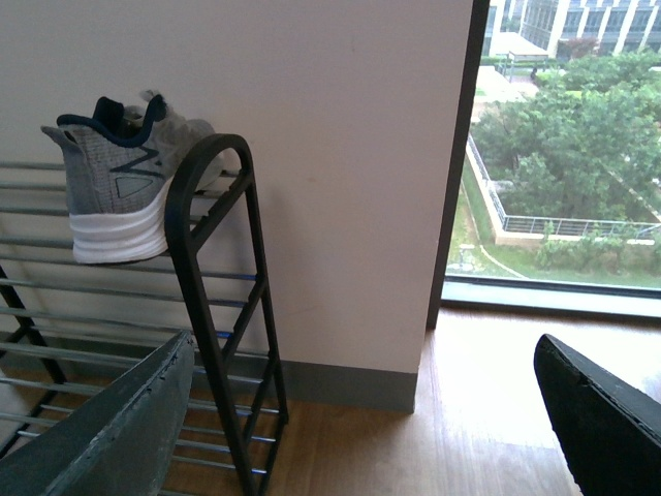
Is pixel <545, 376> in front of pixel <512, 412>, as seen from the camera? (Y/N)

Y

What's the distance to pixel <387, 177> from the camera position (m)? Round it. Tell me briefly.

Looks like 0.53 meters.

Along the viewing direction, how far away is pixel <641, 403> (m)? Round it. Answer in a sentence.

The depth is 0.07 meters.

Estimate the camera's range to pixel <391, 207>. I need it in m. Round it. Tell me briefly.

Somewhere near 0.56 meters.

If you stretched a string from pixel <641, 403> straight to pixel <391, 207>, how long would it be (m)? Round it. Answer in a sentence.

They're about 0.49 meters apart.

Camera-to-pixel <397, 130> range (m)? Round it. Answer in a sentence.

It's 0.50 meters away.

